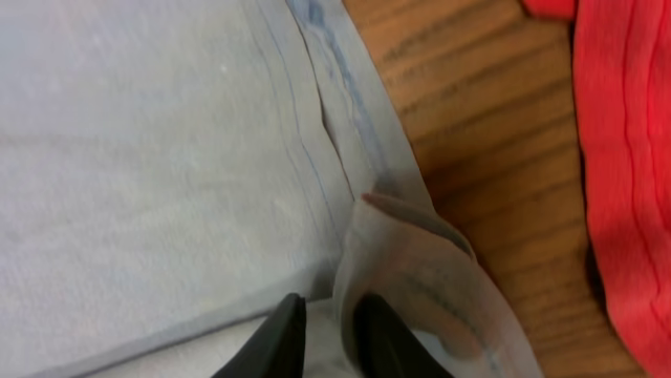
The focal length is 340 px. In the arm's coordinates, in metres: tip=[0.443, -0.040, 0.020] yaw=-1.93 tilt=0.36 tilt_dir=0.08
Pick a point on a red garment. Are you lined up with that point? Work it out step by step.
Red garment: pixel (623, 26)
Going straight down, the gripper lands at: (343, 280)
Offset right in the image: about 0.076 m
Offset up in the image: about 0.079 m
Image right, in the arm's axes = (cos(yaw), sin(yaw)) = (cos(-1.93), sin(-1.93)) = (-0.352, -0.936)
Image up, in the arm's axes = (-sin(yaw), cos(yaw)) = (0.936, -0.352)
Move = offset right * image right + offset up * image up = 0.076 * (-0.352, -0.936) + 0.079 * (0.936, -0.352) = (0.047, -0.099) m
New position = tip + move = (0.443, -0.040) + (0.047, -0.099) = (0.490, -0.139) m
Distance to move = sqrt(0.047^2 + (-0.099)^2) = 0.110 m
Lined up (within 0.02 m)? 0.110 >= 0.02, so no
